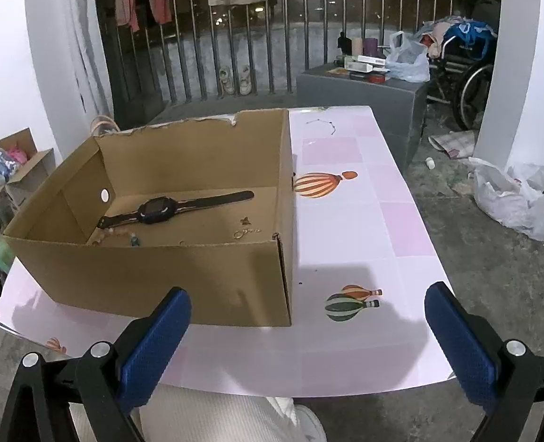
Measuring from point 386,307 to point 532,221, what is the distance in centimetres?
110.1

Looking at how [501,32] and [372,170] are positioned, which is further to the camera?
[501,32]

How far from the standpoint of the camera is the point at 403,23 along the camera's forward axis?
1.716 meters

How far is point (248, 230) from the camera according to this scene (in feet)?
1.130

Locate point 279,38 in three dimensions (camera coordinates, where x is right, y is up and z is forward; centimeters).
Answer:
(2.1, 143.3, 197.5)

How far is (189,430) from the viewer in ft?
0.606

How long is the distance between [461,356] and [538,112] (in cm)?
133.0

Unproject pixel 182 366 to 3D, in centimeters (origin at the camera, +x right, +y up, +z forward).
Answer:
(-8.1, -12.7, 22.5)

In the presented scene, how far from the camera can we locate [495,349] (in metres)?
0.057

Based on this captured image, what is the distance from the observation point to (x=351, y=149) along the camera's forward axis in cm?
46.2

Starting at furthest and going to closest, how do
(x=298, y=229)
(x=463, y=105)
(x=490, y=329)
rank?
(x=463, y=105)
(x=298, y=229)
(x=490, y=329)

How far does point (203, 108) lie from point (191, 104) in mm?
191

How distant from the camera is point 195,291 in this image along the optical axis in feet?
0.712

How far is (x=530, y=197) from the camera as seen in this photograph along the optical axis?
83.1 centimetres

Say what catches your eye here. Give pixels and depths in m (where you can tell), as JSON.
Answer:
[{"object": "thin chain", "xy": [333, 127]}, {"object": "box", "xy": [158, 274], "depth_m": 0.206}, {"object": "beads", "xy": [120, 232], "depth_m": 0.365}, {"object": "watch", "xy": [167, 209], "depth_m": 0.373}, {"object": "railing", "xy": [309, 33], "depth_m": 1.923}]

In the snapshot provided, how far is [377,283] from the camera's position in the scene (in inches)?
10.51

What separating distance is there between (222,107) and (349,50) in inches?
42.31

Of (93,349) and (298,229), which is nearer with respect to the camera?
(93,349)
